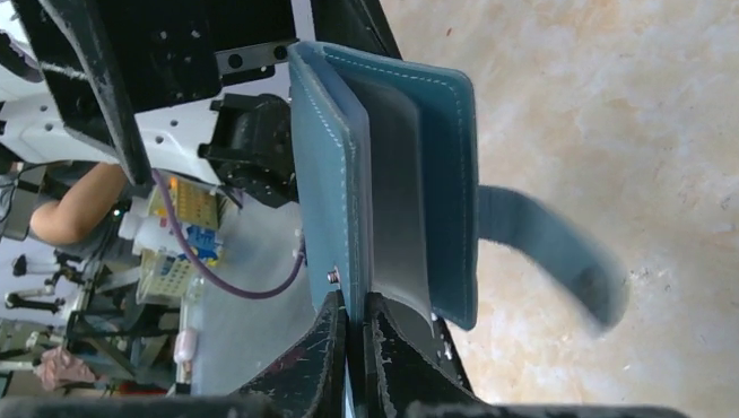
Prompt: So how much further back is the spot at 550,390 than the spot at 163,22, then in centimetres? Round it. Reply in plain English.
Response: Depth-wise, the spot at 550,390 exceeds the spot at 163,22 by 8 centimeters.

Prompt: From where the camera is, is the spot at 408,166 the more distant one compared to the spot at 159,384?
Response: no

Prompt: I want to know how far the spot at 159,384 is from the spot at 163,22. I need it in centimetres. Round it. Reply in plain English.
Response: The segment joining the spot at 159,384 and the spot at 163,22 has a length of 381 centimeters.

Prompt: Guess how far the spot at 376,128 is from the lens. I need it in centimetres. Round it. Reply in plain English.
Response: From where the picture was taken, the spot at 376,128 is about 14 centimeters away.

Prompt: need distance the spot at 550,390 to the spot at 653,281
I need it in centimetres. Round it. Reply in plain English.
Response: The distance of the spot at 550,390 from the spot at 653,281 is about 8 centimeters.

